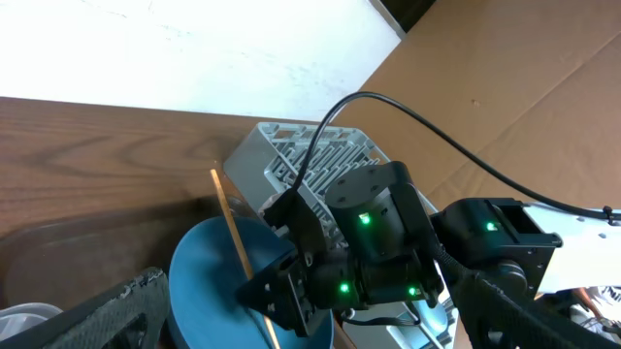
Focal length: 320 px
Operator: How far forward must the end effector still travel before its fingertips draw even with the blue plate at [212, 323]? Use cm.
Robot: 15.5 centimeters.
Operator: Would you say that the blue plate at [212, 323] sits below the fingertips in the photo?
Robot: Yes.
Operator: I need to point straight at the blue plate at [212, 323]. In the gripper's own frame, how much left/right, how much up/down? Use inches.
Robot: 4.1 inches to the left / 8.4 inches down.
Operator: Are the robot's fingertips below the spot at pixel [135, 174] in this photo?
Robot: Yes.
